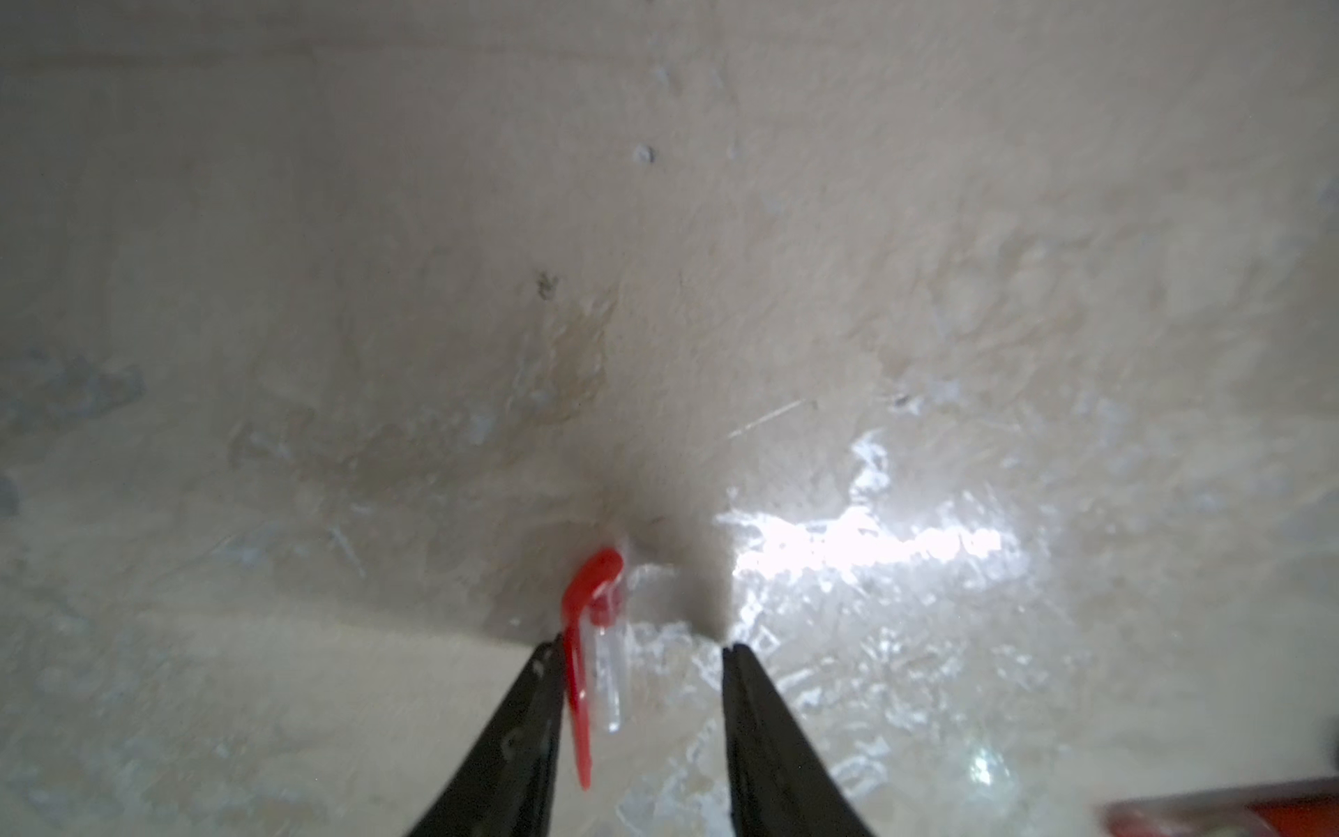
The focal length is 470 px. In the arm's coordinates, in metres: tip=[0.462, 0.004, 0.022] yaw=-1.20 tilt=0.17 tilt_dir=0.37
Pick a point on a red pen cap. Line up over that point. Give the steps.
Red pen cap: pixel (591, 615)
Where the gripper would land: (639, 645)
Error right in the picture ≈ -0.009 m
Error up in the picture ≈ 0.009 m
Picture right, in the arm's axes = (cos(yaw), sin(yaw)) = (cos(-1.20), sin(-1.20)) = (0.362, -0.932)
Picture up, in the arm's axes = (-sin(yaw), cos(yaw)) = (0.932, 0.362)
Move = error right * picture right + error up * picture up = -0.009 * (0.362, -0.932) + 0.009 * (0.932, 0.362) = (0.005, 0.012) m
New position = tip + move = (0.462, 0.004) + (0.005, 0.012) = (0.467, 0.016) m
Distance to move = sqrt(0.005^2 + 0.012^2) = 0.013 m
Lined up to begin with (within 0.02 m)? 0.013 < 0.02, so yes
